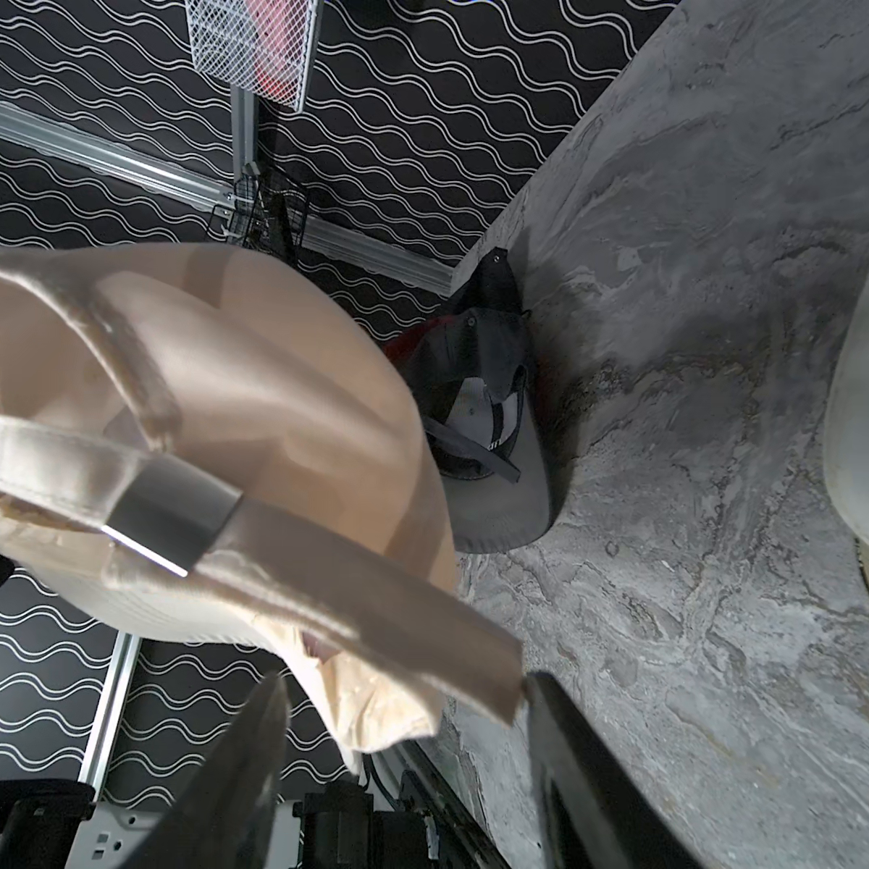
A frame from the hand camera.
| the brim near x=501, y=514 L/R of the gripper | right |
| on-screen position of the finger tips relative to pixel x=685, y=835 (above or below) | above |
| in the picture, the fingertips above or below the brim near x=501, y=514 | below |
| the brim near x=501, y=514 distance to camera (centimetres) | 48.8 |
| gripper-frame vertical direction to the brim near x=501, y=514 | down |
